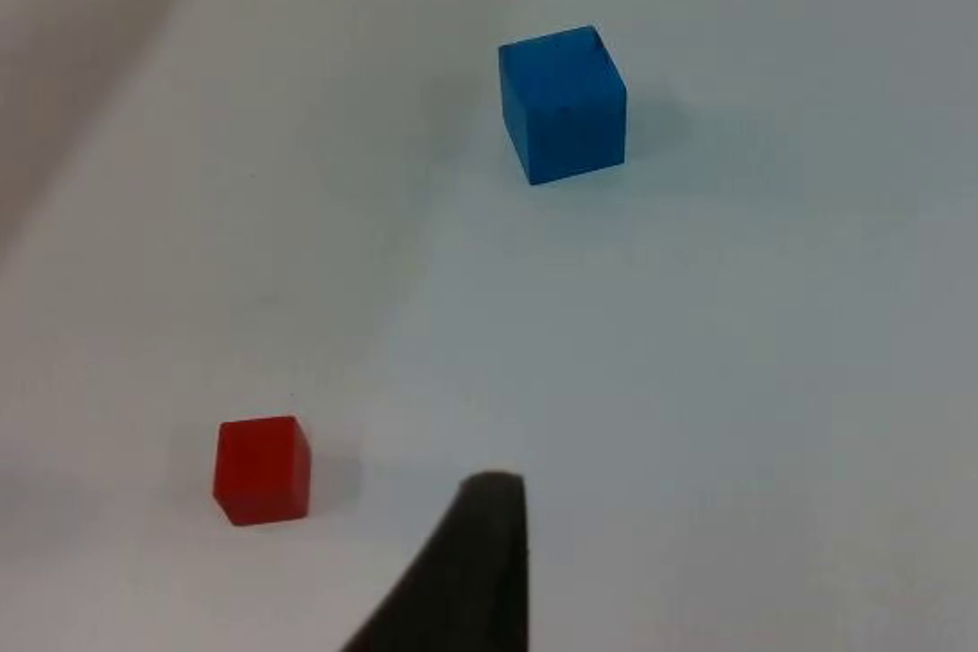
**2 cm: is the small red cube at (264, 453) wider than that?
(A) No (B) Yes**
B

